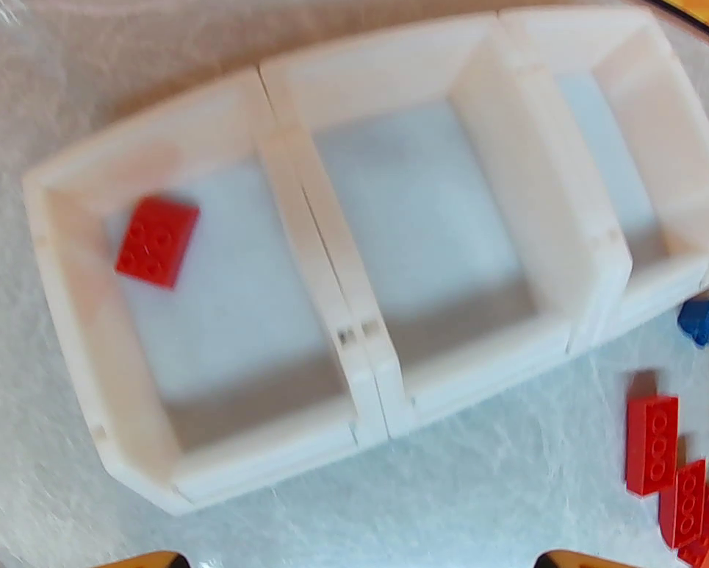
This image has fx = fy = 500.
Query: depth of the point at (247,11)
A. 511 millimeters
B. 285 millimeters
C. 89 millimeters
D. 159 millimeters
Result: B.
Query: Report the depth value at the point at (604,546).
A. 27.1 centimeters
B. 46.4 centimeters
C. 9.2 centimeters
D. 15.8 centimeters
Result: A.
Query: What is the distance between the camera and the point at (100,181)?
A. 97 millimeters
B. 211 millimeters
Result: B.
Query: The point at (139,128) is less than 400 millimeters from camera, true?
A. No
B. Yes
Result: B.
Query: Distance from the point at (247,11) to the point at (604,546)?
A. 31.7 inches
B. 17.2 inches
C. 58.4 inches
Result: B.
